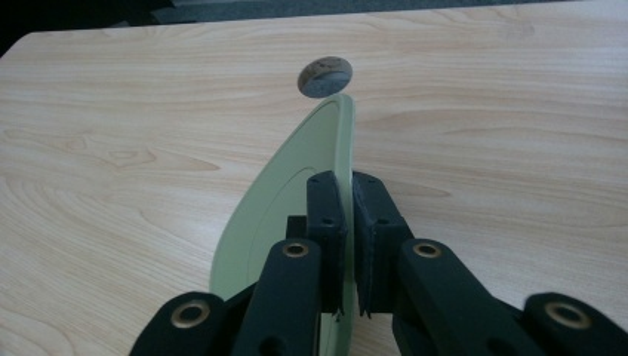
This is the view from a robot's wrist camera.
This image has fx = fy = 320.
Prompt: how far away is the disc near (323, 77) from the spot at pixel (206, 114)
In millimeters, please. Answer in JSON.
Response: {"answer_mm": 115}

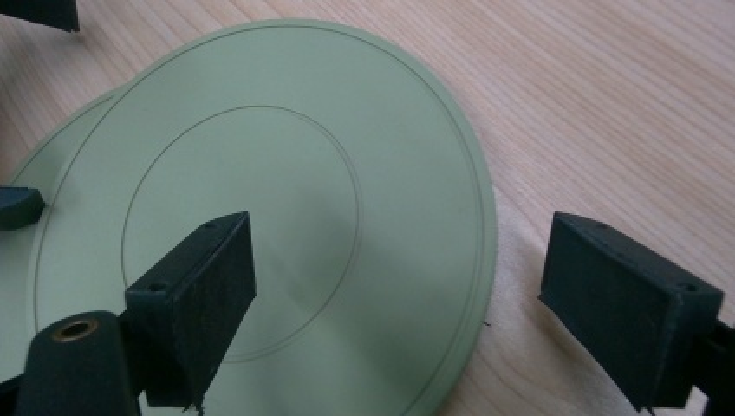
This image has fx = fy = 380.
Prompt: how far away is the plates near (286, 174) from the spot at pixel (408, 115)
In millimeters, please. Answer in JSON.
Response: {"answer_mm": 46}

